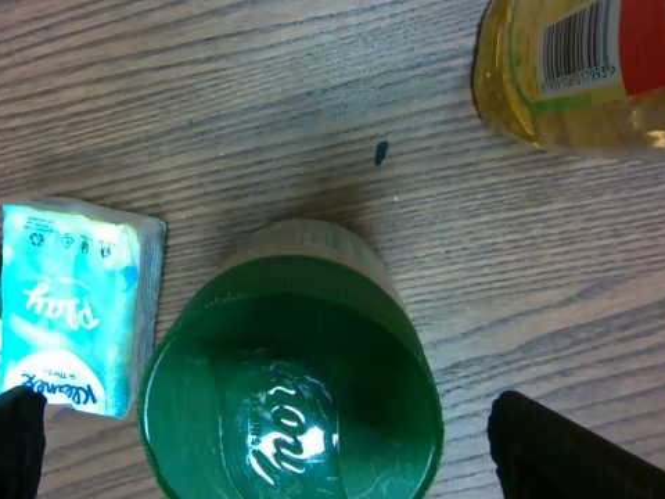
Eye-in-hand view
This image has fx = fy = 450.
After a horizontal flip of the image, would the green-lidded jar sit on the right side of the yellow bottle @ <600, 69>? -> yes
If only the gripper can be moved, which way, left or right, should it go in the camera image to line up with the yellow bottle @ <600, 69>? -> right
